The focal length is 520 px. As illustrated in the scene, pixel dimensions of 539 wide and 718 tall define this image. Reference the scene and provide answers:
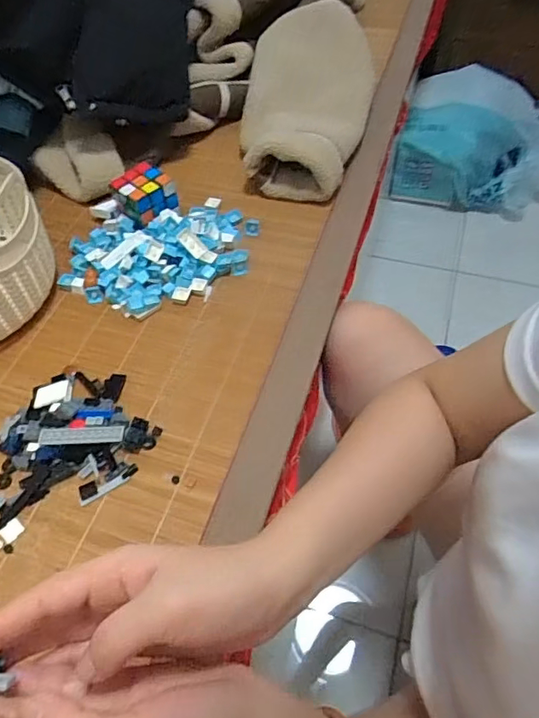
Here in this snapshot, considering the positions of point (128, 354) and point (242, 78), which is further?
point (242, 78)

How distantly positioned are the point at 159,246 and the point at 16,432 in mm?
264

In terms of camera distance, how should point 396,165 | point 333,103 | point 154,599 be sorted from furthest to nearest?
point 396,165, point 333,103, point 154,599

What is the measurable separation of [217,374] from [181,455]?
0.10 metres

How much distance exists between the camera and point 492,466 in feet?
1.09

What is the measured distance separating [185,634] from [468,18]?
153.0 cm

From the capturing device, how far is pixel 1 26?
590 millimetres

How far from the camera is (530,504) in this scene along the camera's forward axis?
291 mm

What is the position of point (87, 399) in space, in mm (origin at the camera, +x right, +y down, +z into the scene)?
(-183, 40, 521)

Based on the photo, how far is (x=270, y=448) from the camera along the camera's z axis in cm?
50.2

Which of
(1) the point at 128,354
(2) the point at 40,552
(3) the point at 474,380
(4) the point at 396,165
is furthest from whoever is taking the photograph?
(4) the point at 396,165

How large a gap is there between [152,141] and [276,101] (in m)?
0.20

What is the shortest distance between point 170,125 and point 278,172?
0.632ft

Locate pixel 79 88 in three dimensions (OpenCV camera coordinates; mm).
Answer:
(-243, -347, 653)

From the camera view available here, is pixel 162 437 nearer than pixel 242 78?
Yes

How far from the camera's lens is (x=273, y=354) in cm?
55.6

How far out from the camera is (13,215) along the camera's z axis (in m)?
0.65

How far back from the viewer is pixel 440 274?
1285 mm

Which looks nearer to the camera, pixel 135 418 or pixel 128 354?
pixel 135 418

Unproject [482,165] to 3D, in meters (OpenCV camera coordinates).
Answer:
(0.566, -0.515, 1.364)

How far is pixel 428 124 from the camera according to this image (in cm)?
130.9

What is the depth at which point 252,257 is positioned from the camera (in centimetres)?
64.2

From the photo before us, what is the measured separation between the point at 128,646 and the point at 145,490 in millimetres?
246
